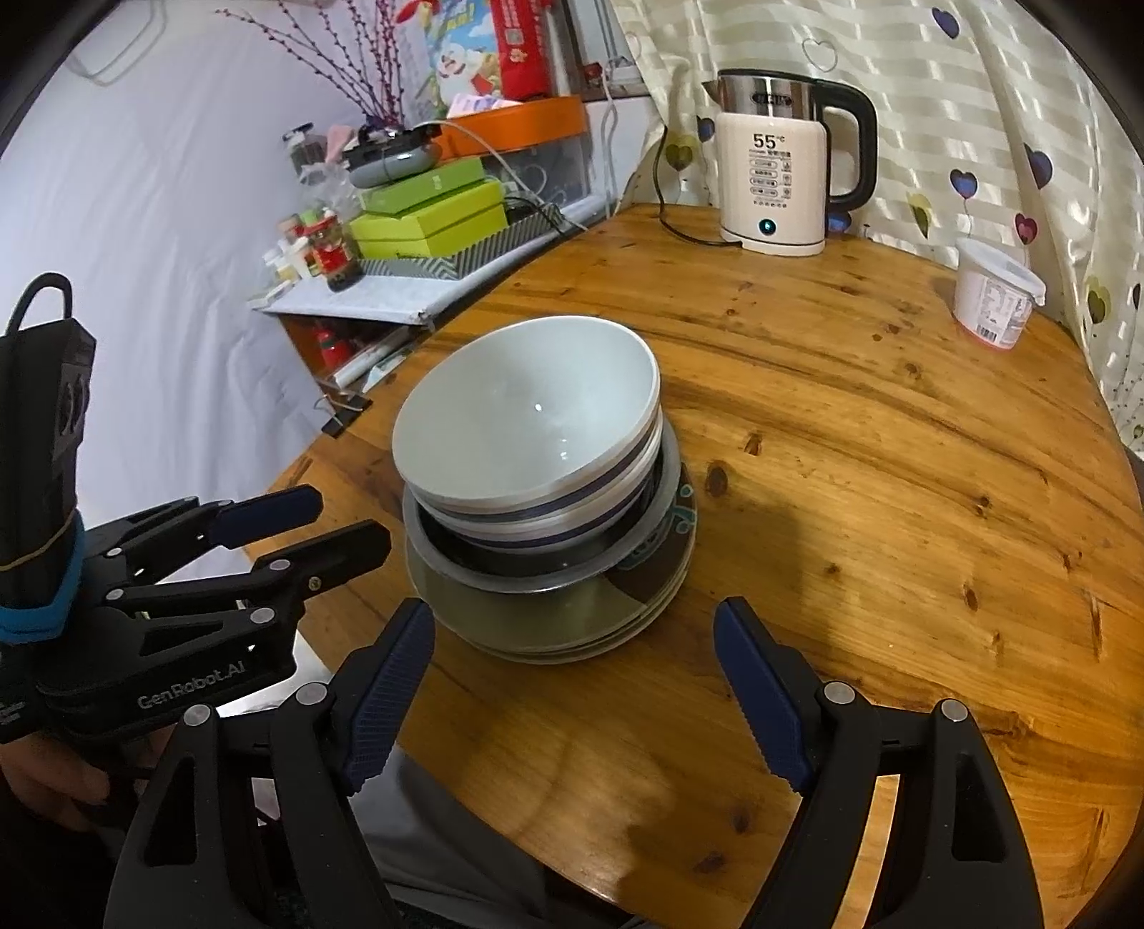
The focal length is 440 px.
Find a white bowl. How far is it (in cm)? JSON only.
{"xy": [530, 411], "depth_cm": 20.9}
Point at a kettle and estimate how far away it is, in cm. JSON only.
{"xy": [772, 136], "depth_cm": 32.8}
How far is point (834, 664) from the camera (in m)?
0.170
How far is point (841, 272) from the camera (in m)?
0.397
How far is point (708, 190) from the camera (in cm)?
58.1
